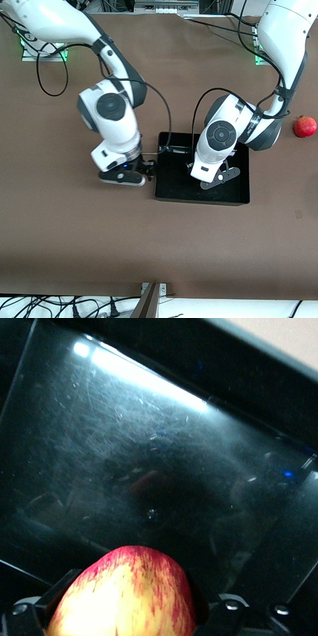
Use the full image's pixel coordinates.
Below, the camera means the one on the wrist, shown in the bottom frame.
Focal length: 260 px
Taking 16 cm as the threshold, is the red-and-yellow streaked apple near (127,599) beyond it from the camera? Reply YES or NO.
NO
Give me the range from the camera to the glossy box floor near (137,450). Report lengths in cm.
21.3 cm from the camera.
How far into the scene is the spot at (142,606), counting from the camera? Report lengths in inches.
Estimated at 3.7 in.
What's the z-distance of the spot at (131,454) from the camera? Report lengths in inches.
Roughly 8.4 in from the viewpoint.
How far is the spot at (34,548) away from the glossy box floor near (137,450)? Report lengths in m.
~0.136 m
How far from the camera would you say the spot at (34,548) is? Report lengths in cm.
23.7 cm from the camera.
